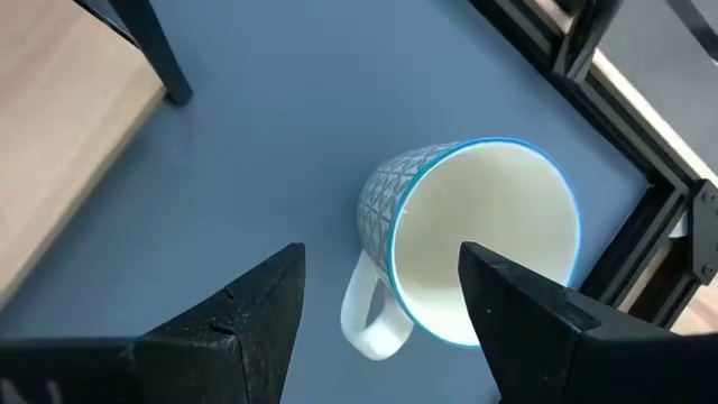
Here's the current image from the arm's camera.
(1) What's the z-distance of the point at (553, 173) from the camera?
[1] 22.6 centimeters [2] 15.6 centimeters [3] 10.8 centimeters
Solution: 2
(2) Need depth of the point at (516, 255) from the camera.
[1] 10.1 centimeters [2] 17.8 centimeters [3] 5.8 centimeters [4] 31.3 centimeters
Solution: 2
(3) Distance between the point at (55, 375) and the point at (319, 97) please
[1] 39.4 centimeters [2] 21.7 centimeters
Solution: 2
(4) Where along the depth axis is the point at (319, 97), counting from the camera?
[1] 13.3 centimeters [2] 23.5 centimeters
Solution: 2
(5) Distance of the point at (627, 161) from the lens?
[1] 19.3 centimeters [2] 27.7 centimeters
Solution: 2
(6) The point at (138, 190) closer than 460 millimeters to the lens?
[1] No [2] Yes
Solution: 2
